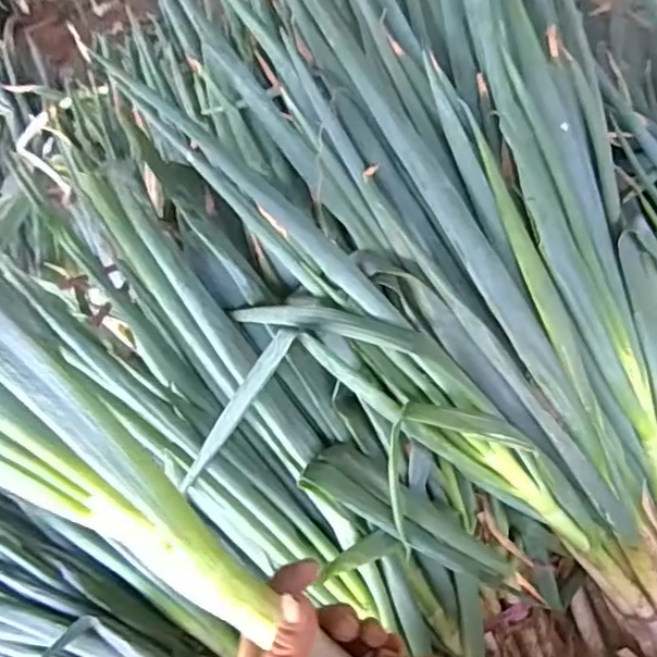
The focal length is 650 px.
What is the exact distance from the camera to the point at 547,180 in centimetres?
59.1

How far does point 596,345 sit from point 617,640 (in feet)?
1.392

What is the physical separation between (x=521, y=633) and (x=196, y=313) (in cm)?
51.4

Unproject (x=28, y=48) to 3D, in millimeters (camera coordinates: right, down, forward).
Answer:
(-470, -455, 1309)

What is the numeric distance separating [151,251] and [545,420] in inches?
16.10

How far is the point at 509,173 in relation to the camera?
2.021 ft

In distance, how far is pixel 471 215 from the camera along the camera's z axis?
0.585m

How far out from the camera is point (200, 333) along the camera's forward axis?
2.225 ft

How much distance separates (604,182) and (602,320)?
0.146 meters

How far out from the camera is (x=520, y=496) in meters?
0.648

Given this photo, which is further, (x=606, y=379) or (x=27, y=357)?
(x=606, y=379)

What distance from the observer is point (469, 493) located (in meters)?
0.700

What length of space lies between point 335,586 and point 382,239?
346 millimetres

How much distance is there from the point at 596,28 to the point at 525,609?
759 mm

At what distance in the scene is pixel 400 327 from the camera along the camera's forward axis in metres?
0.623

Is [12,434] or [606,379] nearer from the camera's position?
[12,434]

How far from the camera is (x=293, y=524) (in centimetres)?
65.7

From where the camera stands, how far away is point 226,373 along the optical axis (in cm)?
67.5

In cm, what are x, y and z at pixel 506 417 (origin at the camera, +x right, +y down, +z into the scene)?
(18.4, 9.0, 62.3)

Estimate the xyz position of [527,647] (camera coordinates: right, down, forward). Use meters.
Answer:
(0.241, 0.385, 0.701)
